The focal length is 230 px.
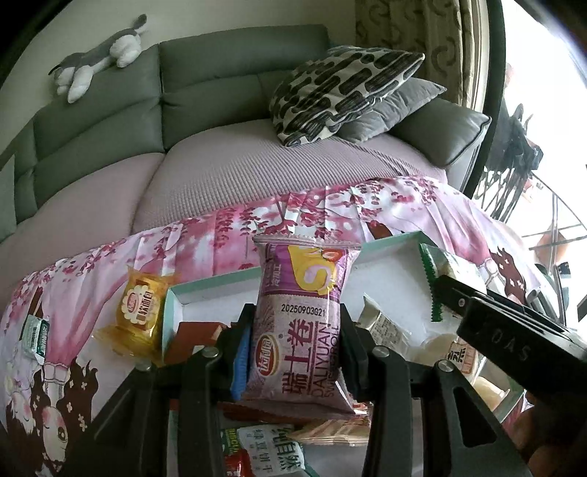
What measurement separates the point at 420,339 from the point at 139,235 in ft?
1.32

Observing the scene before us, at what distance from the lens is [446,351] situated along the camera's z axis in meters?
0.13

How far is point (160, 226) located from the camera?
334 mm

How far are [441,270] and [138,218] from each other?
1.592ft

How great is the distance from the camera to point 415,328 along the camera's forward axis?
18.6 cm

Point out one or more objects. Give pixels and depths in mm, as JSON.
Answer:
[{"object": "box", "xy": [214, 295], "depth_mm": 214}, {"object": "purple Swiss roll packet", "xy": [301, 294], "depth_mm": 101}, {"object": "yellow packet", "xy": [141, 312], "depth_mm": 166}, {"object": "pink printed cloth", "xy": [330, 217], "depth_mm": 308}]

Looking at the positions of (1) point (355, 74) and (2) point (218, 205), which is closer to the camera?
(2) point (218, 205)

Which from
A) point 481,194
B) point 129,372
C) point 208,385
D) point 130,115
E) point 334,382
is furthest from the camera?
point 481,194

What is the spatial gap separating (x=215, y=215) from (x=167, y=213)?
11.0cm

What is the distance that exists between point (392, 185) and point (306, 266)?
0.34 metres

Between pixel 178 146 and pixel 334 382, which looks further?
pixel 178 146

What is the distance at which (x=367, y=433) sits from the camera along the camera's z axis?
0.374ft

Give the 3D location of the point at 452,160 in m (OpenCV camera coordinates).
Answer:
(0.438, -0.250, 0.465)

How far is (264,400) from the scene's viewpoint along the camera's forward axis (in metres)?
0.09

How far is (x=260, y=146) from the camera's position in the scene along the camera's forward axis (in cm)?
47.1

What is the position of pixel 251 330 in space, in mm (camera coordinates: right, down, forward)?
(-19, 36, 99)

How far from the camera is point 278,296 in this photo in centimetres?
10.2

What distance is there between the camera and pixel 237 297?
217 millimetres
